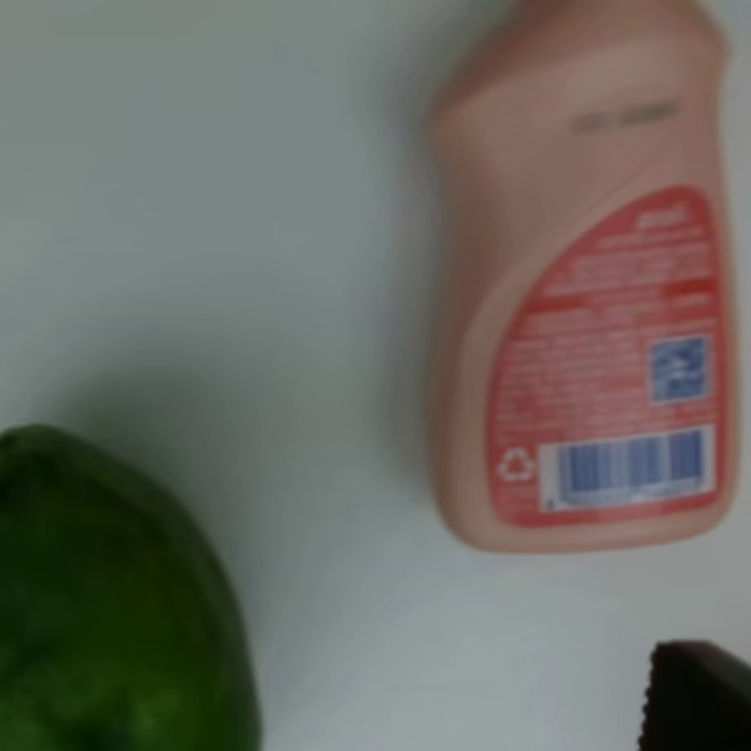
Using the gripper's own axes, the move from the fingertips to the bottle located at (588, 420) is 48 millimetres right, 7 millimetres up and 60 millimetres forward.
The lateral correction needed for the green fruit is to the left.
